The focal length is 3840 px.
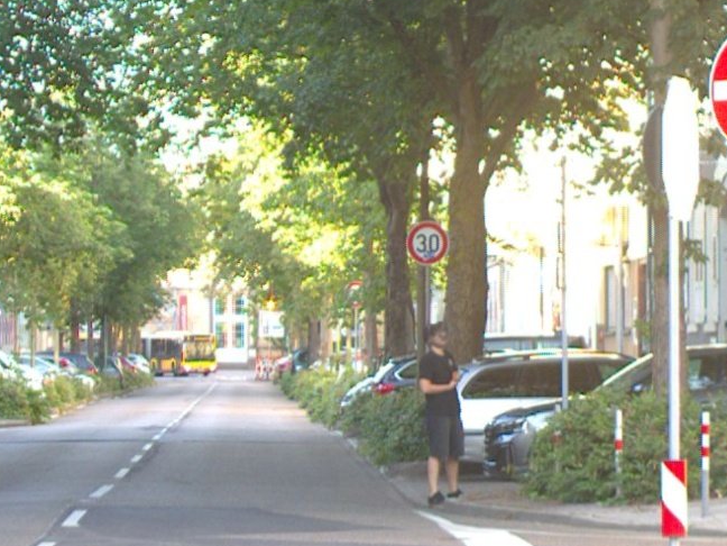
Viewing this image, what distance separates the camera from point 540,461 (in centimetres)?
3787

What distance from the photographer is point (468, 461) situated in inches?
1550

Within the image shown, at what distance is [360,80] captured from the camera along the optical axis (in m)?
58.5

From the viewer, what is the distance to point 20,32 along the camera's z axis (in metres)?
61.4

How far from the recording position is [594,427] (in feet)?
122

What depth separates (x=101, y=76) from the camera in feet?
207
